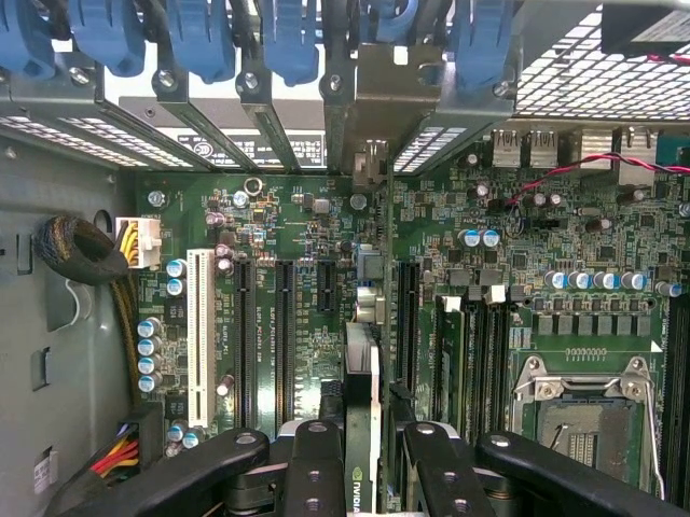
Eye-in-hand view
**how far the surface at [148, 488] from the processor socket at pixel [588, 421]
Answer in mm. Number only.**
221

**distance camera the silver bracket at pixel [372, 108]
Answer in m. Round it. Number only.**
0.11

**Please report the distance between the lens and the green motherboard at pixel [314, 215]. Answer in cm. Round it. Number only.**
21

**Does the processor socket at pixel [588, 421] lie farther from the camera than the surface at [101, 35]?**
Yes

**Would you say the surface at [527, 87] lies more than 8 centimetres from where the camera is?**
Yes

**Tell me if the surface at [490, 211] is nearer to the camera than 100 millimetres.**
No

